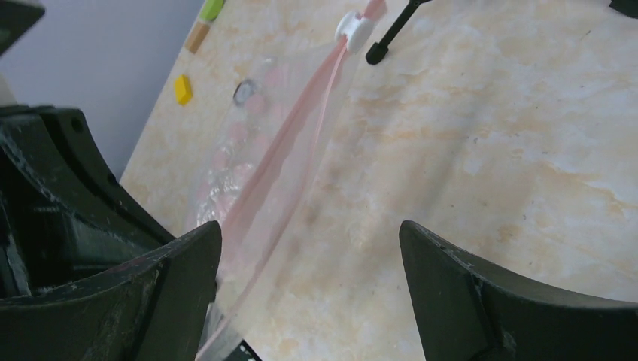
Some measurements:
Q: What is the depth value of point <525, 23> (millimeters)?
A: 252 mm.
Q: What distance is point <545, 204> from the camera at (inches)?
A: 8.5 in.
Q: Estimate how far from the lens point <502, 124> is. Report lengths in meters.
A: 0.244 m.
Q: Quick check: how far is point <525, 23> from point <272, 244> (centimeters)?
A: 29.7 cm.
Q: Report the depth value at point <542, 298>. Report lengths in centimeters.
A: 6.6 cm.
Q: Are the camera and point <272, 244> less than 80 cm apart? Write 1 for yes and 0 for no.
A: 1
